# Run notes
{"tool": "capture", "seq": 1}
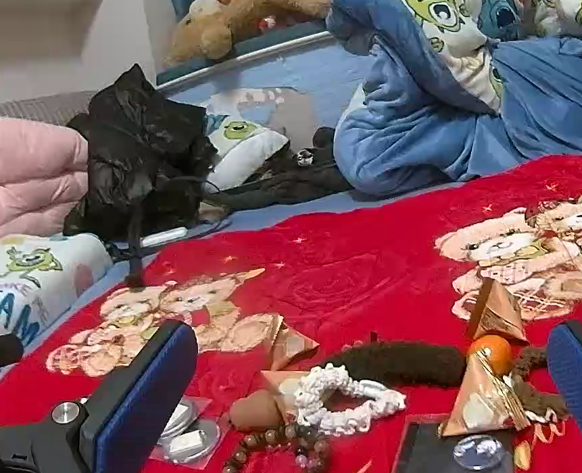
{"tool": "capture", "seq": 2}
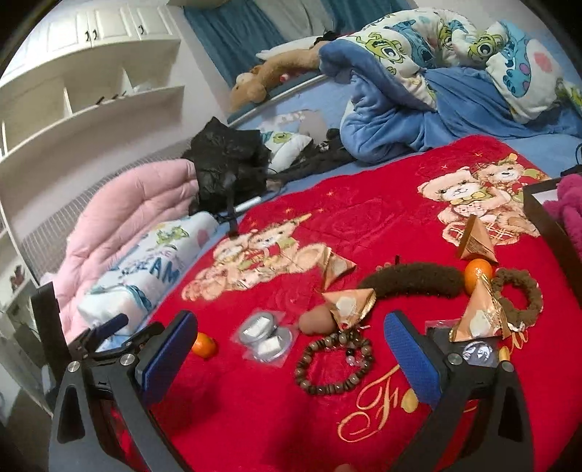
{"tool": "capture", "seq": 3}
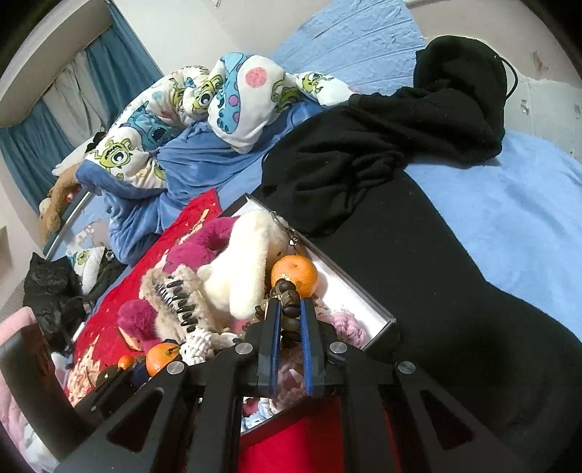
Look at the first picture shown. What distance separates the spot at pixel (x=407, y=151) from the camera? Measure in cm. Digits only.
86.8
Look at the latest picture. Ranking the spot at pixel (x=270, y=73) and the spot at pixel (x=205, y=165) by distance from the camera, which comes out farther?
spot at pixel (x=205, y=165)
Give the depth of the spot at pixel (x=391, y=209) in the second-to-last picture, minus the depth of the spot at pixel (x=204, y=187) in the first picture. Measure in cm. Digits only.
-85.8
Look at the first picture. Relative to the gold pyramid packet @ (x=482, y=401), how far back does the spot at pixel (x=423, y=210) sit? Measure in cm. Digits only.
46.7
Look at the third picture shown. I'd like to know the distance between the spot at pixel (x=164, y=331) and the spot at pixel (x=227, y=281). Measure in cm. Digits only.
9.3
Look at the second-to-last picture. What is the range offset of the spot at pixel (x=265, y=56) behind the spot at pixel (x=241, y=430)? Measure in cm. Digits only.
115.2
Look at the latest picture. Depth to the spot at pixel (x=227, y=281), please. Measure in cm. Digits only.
18.9
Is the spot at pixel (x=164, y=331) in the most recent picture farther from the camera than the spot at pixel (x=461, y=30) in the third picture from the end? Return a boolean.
False
